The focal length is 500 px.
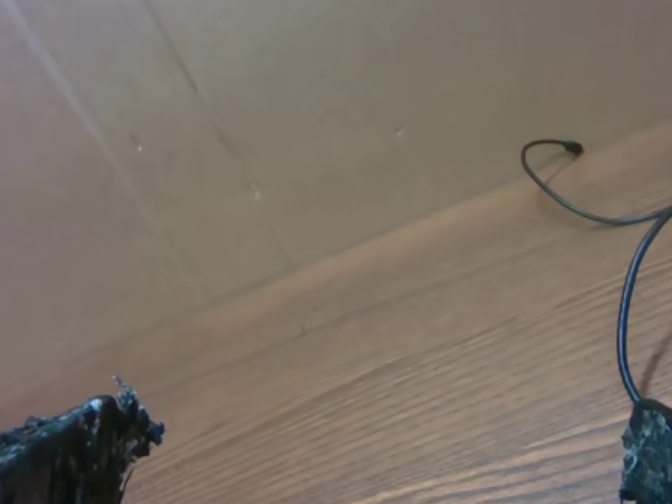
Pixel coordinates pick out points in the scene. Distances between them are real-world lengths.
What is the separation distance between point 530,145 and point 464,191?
96 mm

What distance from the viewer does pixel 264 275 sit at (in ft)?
2.23

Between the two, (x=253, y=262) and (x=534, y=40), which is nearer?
(x=534, y=40)

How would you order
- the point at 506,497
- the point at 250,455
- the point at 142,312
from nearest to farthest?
1. the point at 506,497
2. the point at 250,455
3. the point at 142,312

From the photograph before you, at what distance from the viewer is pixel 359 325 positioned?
48.1 centimetres

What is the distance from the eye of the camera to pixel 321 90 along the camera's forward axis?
571 mm

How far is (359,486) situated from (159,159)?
0.46 m

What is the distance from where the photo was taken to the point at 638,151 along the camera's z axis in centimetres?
51.7

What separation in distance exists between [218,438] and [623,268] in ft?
1.18

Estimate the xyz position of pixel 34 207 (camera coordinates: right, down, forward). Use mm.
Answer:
(-377, -57, 663)

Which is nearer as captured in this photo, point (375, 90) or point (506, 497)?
point (506, 497)

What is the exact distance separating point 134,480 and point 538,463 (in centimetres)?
33.6

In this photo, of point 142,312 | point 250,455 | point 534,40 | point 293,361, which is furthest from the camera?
point 142,312

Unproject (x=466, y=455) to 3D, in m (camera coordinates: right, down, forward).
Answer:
(0.080, 0.124, 0.300)

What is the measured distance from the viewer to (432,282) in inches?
19.14

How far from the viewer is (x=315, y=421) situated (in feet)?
1.29

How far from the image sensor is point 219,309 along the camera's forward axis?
0.67 meters

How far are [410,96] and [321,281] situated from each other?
24.0cm

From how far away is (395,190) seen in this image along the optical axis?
2.019 ft

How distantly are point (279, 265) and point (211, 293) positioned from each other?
0.10 m

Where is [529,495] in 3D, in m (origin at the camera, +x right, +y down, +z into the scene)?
(0.104, 0.130, 0.260)

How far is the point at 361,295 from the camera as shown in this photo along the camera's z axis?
53.0 cm

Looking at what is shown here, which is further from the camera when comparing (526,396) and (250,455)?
(250,455)
